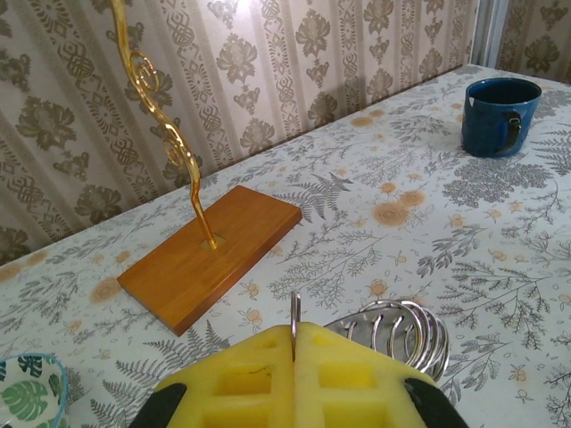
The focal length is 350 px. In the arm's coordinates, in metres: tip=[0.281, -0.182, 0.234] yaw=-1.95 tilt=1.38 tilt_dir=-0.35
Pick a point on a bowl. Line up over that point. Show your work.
Bowl: at (27, 392)
Where the gripper would land: below the picture
Gap right in the picture ≈ -0.275 m
Gap up in the picture ≈ 0.098 m
Picture right, in the arm's axes = (cos(yaw), sin(yaw)) = (cos(-1.95), sin(-1.95)) = (-0.370, -0.929)
Picture up, in the arm's axes = (-sin(yaw), cos(yaw)) = (0.929, -0.370)
Move = gap right · picture right + gap up · picture up = -0.275 · (-0.370, -0.929) + 0.098 · (0.929, -0.370) = (0.193, 0.219) m
Goal = tip + move = (0.281, -0.182) + (0.193, 0.219) = (0.474, 0.037) m
Length of the move = √(0.193² + 0.219²) = 0.292 m
Lined up before moving (within 0.02 m)? 0.292 ≥ 0.02, so no
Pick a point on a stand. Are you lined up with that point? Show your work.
Stand: at (206, 262)
Where the gripper would land: below the picture
Gap right in the picture ≈ -0.132 m
Gap up in the picture ≈ 0.238 m
Picture right, in the arm's axes = (cos(yaw), sin(yaw)) = (cos(-1.95), sin(-1.95)) = (-0.370, -0.929)
Picture up, in the arm's axes = (-sin(yaw), cos(yaw)) = (0.929, -0.370)
Move = gap right · picture right + gap up · picture up = -0.132 · (-0.370, -0.929) + 0.238 · (0.929, -0.370) = (0.270, 0.035) m
Goal = tip + move = (0.281, -0.182) + (0.270, 0.035) = (0.551, -0.147) m
Length of the move = √(0.270² + 0.035²) = 0.272 m
Lined up (within 0.02 m)? 0.272 ≥ 0.02, so no
